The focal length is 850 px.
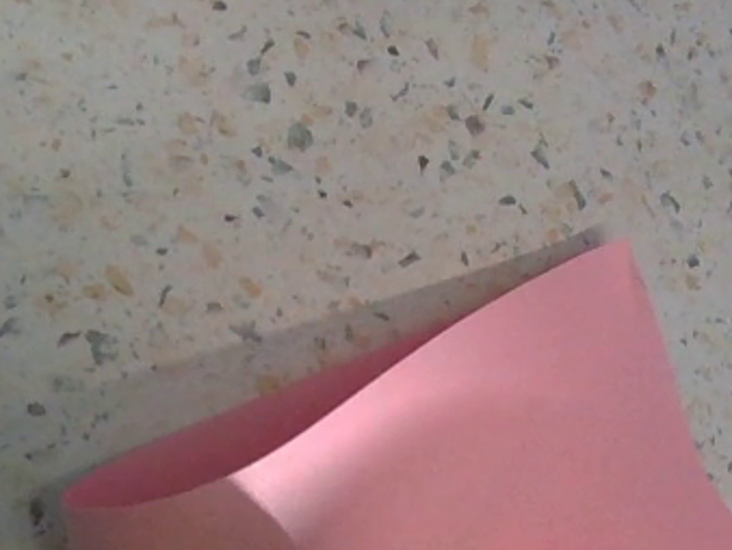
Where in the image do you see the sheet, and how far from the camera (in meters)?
[538,483], 0.117 meters

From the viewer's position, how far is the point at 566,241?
128 mm

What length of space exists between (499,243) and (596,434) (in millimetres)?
32

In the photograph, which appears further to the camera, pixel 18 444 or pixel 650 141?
pixel 650 141

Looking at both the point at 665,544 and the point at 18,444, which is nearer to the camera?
the point at 18,444

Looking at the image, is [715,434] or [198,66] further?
[715,434]

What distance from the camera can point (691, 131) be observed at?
0.151 metres

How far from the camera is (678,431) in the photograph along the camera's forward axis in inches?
5.27

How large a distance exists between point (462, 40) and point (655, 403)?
62 mm

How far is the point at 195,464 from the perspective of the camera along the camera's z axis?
89mm

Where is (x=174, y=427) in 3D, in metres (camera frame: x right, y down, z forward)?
(-0.021, 0.017, 0.089)

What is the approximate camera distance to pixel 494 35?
0.128 metres

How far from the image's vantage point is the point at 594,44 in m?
0.141

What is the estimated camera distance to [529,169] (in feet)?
0.416

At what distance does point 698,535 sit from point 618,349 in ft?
0.109

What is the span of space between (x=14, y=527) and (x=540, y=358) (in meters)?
0.073

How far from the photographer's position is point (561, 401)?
12.1cm

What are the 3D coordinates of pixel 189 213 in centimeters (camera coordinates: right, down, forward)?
(-2.0, -0.7, 9.5)
